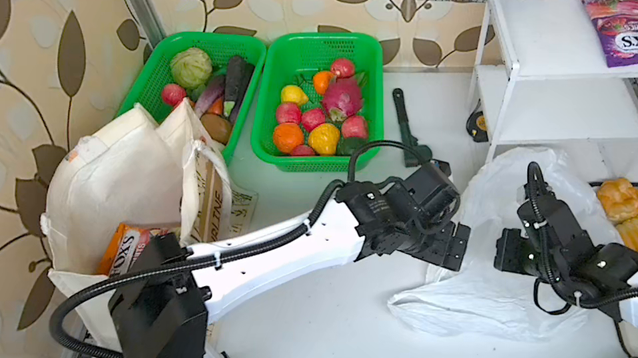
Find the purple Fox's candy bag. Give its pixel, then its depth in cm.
(633, 28), 78.8 cm
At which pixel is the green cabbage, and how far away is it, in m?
(191, 67), 1.119 m
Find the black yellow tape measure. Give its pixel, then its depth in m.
(474, 124), 1.099 m
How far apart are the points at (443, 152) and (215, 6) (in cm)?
61.5
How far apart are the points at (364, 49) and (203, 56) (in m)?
0.38
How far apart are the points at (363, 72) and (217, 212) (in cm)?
51.6
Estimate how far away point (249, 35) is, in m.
1.18
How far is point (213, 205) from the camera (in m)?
0.83
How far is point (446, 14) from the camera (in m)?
1.13
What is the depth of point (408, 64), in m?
1.25
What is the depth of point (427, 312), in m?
0.80
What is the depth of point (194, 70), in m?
1.12
